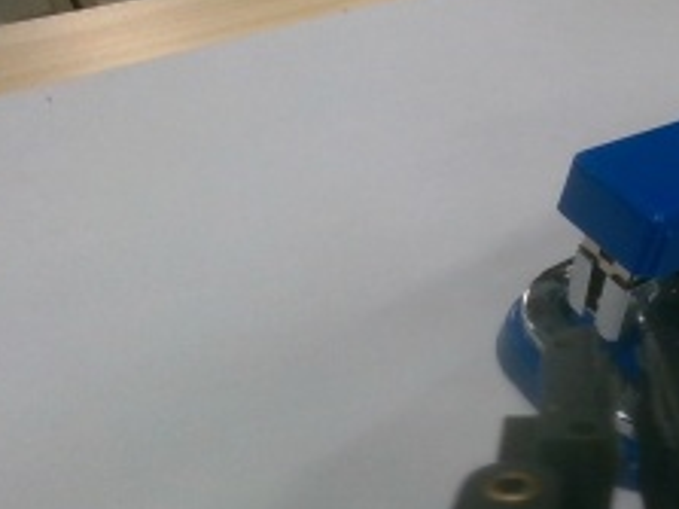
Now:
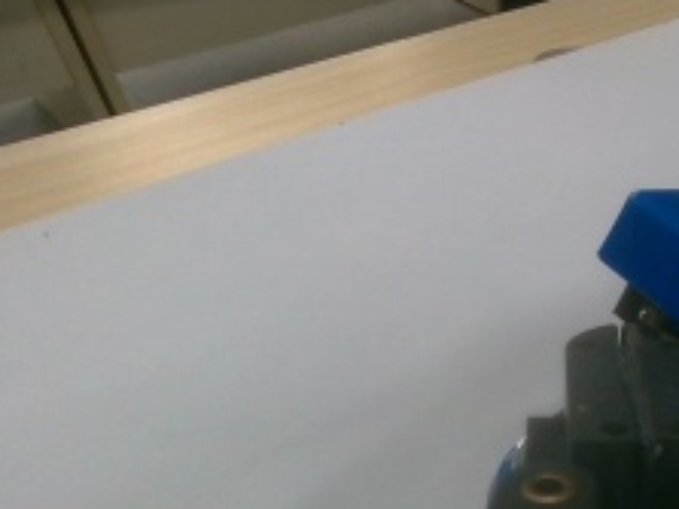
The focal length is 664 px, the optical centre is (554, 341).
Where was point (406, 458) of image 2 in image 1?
[418, 308]
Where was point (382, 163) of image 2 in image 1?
[387, 48]
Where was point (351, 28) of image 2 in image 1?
out of view
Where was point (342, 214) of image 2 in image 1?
[348, 93]
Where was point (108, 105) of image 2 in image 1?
hidden
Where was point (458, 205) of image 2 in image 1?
[464, 89]
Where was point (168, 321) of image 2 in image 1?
[177, 182]
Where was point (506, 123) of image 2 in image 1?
[512, 17]
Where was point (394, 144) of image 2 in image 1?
[398, 32]
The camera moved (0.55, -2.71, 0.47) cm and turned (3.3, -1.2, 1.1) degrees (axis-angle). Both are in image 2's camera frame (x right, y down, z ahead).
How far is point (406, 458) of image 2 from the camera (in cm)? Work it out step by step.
Match in image 1: (418, 308)
Lens distortion: small
Without the rotation = (418, 308) rotated by (-3.3, 1.2, -1.1) degrees = (432, 349)
Parallax in y = 349 − 458 = -109 px
Pixels from centre = 349 − 341 = 8 px
Depth = (focal length × move down − pixels from centre × move ahead) / parallax = (664 × (-2.71) − 8 × 0.47) / (-109) = (-1799.44 − 3.76) / (-109) = -1803.2 / (-109) = 16.5 cm
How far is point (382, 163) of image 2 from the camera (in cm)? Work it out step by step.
Match in image 1: (387, 48)
Lens distortion: small
Without the rotation = (387, 48) rotated by (-3.3, 1.2, -1.1) degrees = (400, 97)
Parallax in y = 97 − 163 = -66 px
Pixels from centre = 97 − 341 = -244 px
Depth = (focal length × move down − pixels from centre × move ahead) / parallax = (664 × (-2.71) − (-244) × 0.47) / (-66) = (-1799.44 − (-114.68)) / (-66) = -1684.76 / (-66) = 25.5 cm
